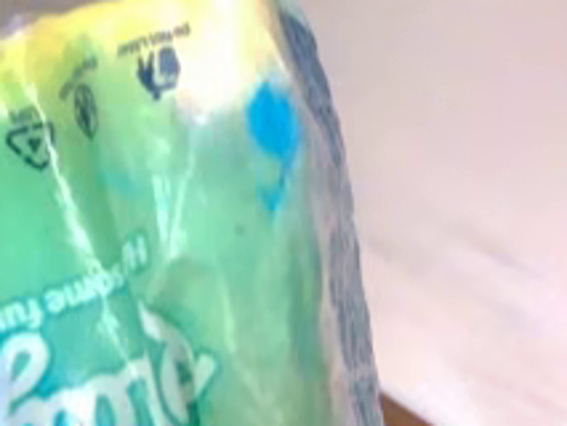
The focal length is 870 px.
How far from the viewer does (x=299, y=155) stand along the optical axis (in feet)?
0.255

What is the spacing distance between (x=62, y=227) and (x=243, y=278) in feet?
0.054

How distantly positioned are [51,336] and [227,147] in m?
0.022

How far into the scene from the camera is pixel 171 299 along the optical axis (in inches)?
2.95

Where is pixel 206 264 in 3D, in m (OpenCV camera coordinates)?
(-0.007, 0.005, 0.075)

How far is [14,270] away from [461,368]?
0.612 metres

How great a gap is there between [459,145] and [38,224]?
488mm

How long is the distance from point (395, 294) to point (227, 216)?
1.870 ft

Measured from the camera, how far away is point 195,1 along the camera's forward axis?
0.077m

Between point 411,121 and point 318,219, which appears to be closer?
point 318,219

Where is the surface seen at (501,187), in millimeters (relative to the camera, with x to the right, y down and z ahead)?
(134, -16, 550)

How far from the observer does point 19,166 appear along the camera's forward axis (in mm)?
75

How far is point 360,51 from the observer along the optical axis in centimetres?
53.1

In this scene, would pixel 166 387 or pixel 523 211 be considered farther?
pixel 523 211

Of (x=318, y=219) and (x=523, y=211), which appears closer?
(x=318, y=219)

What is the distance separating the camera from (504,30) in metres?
0.490

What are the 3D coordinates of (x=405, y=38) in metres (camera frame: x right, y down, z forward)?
(0.071, -0.102, 0.515)

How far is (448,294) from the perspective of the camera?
616mm

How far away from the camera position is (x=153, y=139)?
0.075 metres

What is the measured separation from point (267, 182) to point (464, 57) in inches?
17.83

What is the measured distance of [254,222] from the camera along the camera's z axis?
76 mm
